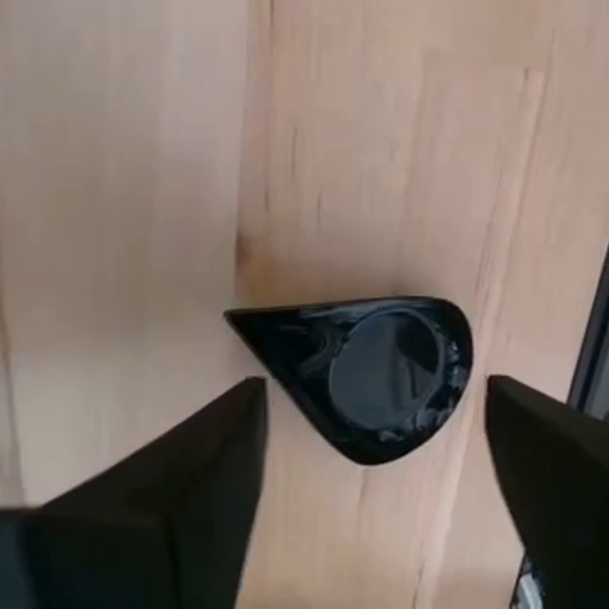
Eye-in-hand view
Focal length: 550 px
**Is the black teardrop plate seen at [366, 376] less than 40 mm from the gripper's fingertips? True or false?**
true

